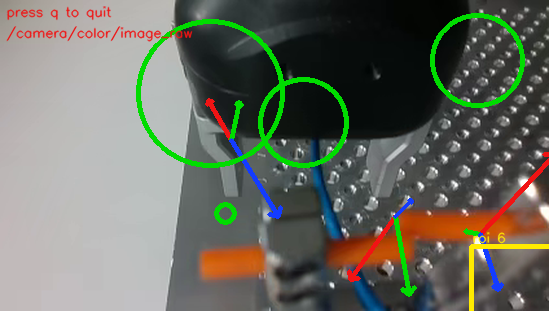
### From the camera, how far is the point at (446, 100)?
27.9cm

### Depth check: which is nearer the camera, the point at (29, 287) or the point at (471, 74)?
The point at (29, 287)

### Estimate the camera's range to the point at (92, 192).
27.2cm

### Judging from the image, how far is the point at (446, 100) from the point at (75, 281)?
26.7cm

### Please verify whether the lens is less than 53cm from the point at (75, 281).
Yes

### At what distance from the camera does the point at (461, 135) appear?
26.2cm

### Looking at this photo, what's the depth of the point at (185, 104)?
32.2cm

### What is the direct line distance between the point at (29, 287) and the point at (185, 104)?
16.7cm

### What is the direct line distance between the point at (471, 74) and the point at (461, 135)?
6.3cm

